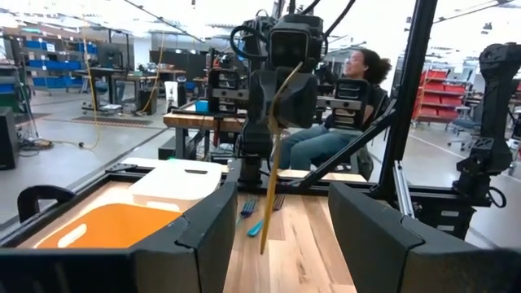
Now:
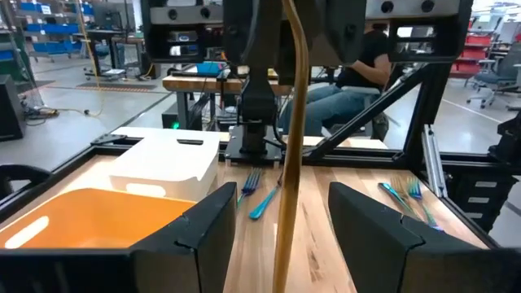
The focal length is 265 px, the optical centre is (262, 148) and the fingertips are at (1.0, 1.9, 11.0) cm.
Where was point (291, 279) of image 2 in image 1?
[282, 282]
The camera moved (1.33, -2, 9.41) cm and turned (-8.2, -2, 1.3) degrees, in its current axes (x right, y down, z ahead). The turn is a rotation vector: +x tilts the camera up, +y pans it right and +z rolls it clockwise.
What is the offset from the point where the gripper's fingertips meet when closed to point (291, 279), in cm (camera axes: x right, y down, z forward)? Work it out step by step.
Same point in image 1: (282, 282)
Lens distortion: small
With the camera's turn undone = (282, 282) rotated by (8.2, 2, -1.3) degrees = (292, 237)
Disparity in y = 237 - 279 = -42 px
Pixels from centre = 237 - 148 = 89 px
Depth = (focal length * move down - pixels from centre * move ahead) / disparity = (265 * (-2) - 89 * 9.41) / (-42) = (-530 - 837.49) / (-42) = -1367.49 / (-42) = 32.6 cm
Right of the camera ≈ 3.6 cm
Down from the camera ≈ 16.3 cm
From the fingertips = (right, down, depth) - fingertips = (3.6, 16.3, 32.6) - (1.0, 1.9, 11.0) = (2.6, 14.4, 21.6) cm
Would the fingertips close on that exact spot? no
